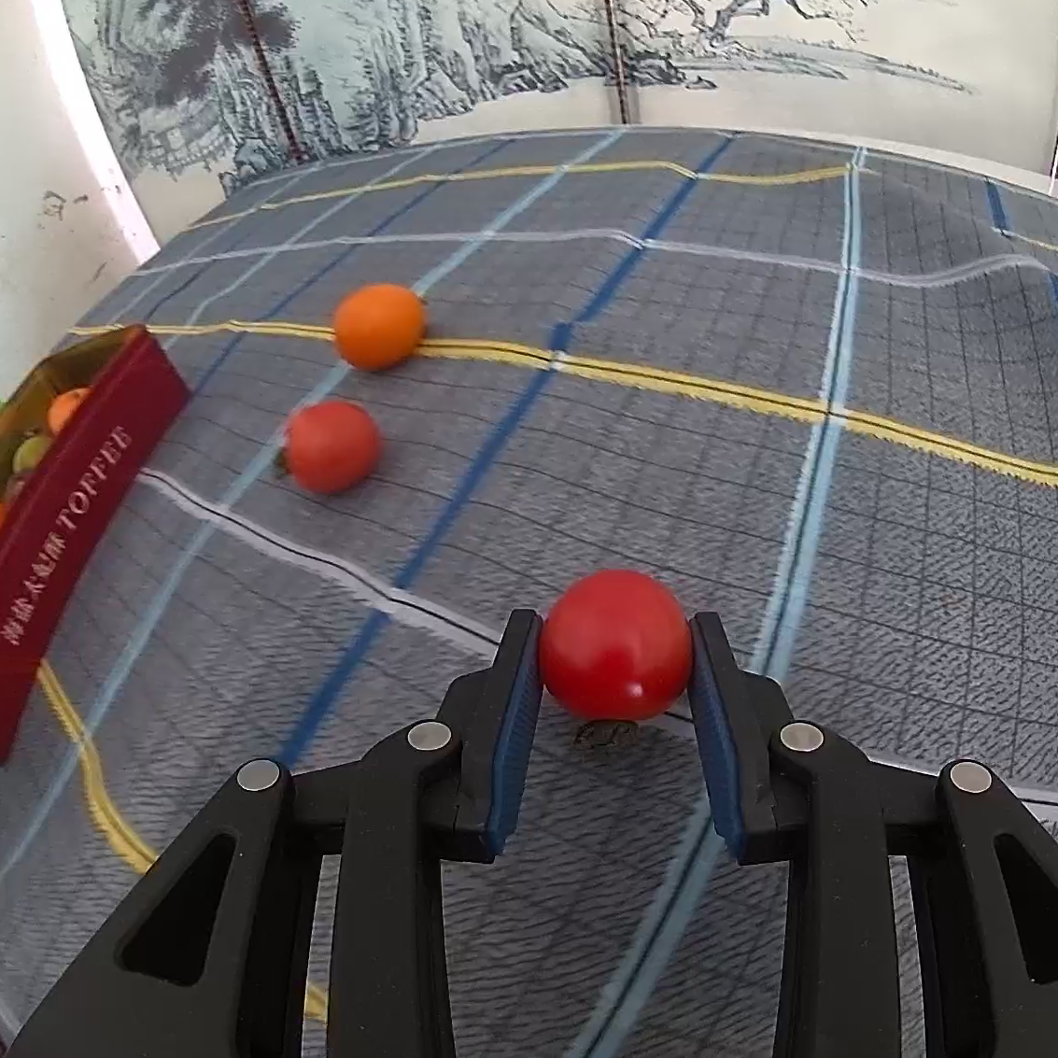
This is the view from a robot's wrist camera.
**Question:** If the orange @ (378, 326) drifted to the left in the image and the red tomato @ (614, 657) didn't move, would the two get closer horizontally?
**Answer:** No.

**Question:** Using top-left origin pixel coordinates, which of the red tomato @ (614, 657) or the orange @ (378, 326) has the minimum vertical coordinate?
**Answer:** The orange.

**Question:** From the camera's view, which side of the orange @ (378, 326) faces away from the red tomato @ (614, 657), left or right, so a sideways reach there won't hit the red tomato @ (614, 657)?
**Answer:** Left.

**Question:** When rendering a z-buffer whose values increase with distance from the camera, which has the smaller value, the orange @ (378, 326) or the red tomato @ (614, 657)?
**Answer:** The red tomato.

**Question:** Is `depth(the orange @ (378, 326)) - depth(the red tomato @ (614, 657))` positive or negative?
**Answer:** Positive.

